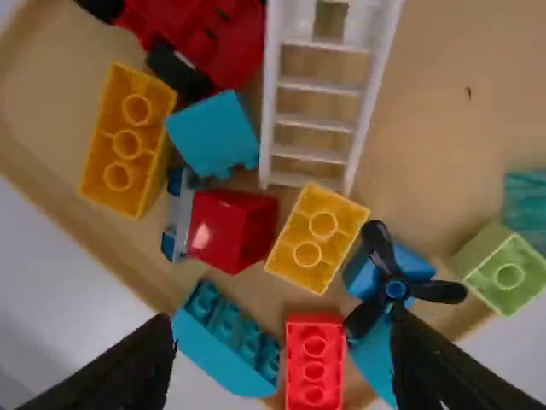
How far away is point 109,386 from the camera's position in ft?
0.201

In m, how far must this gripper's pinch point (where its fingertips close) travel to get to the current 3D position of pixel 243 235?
0.060

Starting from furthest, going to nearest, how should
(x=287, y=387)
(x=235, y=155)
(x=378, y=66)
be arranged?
(x=287, y=387), (x=235, y=155), (x=378, y=66)

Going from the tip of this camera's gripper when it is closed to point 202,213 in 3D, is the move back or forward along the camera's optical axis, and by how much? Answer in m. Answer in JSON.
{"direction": "forward", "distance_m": 0.056}

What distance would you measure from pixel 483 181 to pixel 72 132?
213 mm

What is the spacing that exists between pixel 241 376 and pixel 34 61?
189 millimetres

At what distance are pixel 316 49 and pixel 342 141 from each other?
4.4cm

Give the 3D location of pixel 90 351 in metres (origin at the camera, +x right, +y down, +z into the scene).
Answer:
(-0.120, 0.091, 0.209)

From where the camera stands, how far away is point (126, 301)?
19.9 centimetres

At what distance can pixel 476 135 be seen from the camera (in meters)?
0.161

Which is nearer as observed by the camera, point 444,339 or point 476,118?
point 444,339

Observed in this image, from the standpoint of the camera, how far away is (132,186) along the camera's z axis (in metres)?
0.157

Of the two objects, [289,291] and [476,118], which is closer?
[476,118]

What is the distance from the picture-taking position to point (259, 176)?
158 mm

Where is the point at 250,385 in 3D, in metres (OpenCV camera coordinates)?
(-0.015, 0.089, 0.165)

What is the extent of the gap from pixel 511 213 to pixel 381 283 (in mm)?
76

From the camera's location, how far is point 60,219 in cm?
17.9

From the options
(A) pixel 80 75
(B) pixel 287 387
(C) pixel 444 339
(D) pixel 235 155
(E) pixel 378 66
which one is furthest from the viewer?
(B) pixel 287 387

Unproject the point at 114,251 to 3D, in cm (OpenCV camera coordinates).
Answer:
(-9.3, 2.4, 18.6)

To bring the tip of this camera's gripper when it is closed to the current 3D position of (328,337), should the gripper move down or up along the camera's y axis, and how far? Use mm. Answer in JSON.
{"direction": "down", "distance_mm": 35}

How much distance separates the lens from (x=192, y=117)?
5.41 inches

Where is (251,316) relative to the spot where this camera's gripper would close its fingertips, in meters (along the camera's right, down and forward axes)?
(-0.017, 0.028, 0.096)

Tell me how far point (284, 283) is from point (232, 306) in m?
0.032

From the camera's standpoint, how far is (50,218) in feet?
0.581

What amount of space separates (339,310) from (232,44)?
0.145 meters

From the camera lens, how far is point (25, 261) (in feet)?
0.647

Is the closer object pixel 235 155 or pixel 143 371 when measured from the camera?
pixel 143 371
